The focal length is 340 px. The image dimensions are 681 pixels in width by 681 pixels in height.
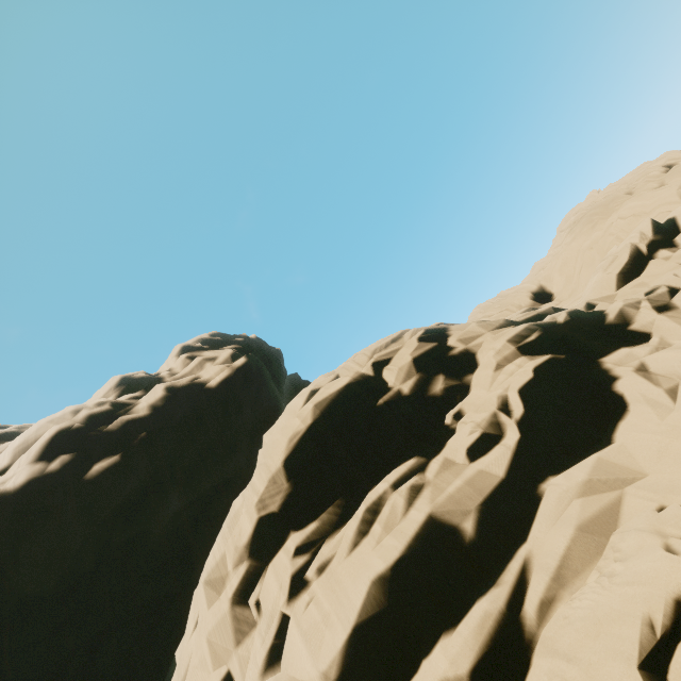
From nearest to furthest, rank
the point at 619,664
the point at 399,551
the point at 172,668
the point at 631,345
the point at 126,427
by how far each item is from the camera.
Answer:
the point at 619,664, the point at 399,551, the point at 631,345, the point at 172,668, the point at 126,427

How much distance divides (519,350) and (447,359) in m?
2.88

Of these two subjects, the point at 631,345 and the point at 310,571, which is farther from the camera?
the point at 631,345

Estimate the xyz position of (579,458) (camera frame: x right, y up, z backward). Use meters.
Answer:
(7.20, -3.54, -10.27)

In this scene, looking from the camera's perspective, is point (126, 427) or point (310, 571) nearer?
point (310, 571)

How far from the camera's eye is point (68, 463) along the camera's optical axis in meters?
23.4

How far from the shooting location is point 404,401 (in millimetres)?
14000

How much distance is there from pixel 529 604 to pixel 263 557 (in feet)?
25.0

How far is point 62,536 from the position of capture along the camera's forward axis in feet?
67.3

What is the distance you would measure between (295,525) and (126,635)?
642 inches

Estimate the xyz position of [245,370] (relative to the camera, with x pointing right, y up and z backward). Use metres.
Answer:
(-9.14, -2.91, -32.69)

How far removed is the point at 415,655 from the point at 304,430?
7043 millimetres

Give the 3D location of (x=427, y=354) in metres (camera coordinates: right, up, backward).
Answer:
(3.90, -0.65, -15.32)

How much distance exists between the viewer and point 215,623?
10.6 meters

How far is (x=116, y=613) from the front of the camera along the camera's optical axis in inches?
755

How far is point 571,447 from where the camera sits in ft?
35.1

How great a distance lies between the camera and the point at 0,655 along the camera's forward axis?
16.4 m

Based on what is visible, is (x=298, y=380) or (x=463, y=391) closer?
(x=463, y=391)

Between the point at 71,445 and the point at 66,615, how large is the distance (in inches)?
434

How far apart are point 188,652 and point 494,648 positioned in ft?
33.5

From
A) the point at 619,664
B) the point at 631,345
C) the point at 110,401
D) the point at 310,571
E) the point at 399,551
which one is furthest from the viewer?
the point at 110,401

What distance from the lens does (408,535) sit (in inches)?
348

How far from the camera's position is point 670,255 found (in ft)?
52.5
